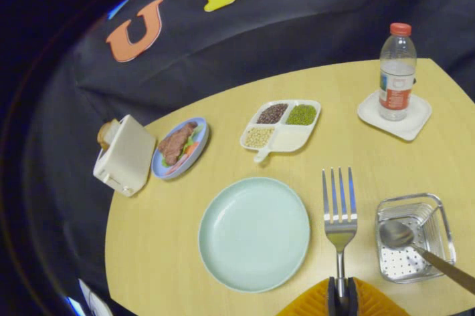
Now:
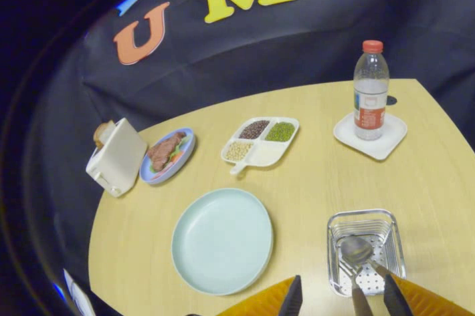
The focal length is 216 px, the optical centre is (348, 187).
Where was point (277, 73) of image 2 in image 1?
[287, 56]
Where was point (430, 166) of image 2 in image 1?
[457, 147]
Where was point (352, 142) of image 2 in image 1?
[378, 123]
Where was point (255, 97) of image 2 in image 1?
[268, 81]
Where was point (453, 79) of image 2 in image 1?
[465, 59]
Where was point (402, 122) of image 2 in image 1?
[425, 102]
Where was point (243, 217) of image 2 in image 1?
[274, 206]
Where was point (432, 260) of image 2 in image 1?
[466, 240]
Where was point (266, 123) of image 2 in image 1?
[285, 107]
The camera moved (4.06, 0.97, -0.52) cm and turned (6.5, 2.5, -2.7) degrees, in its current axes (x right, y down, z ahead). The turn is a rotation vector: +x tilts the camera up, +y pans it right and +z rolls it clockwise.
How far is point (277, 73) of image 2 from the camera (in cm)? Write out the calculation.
Match in image 1: (287, 56)
Lens distortion: too large to triangulate
Depth by eye ≈ 66.2 cm
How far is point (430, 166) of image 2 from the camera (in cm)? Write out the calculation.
Match in image 1: (457, 147)
Lens distortion: too large to triangulate
Depth by eye ≈ 41.0 cm
